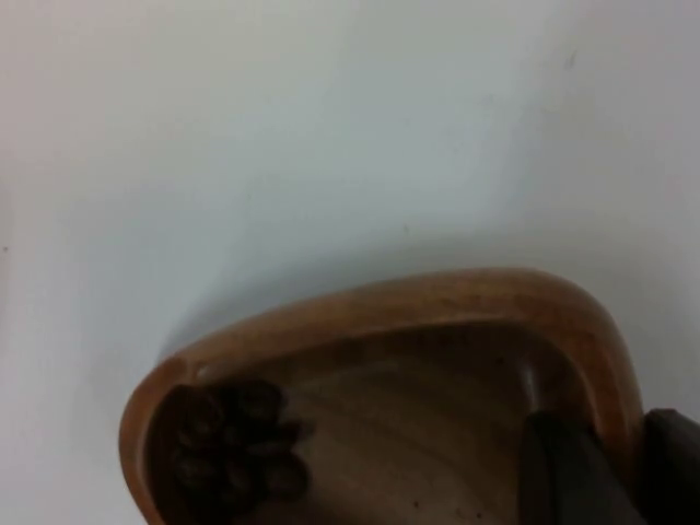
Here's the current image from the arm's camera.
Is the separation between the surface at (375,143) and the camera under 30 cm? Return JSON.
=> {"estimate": true}
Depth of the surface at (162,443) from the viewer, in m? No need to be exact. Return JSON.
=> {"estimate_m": 0.13}
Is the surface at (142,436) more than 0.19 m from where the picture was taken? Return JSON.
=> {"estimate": false}
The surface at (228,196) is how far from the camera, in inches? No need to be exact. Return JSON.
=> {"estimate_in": 6}
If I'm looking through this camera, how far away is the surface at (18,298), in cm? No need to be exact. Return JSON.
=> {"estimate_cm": 15}
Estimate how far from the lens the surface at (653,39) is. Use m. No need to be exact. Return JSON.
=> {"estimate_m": 0.14}
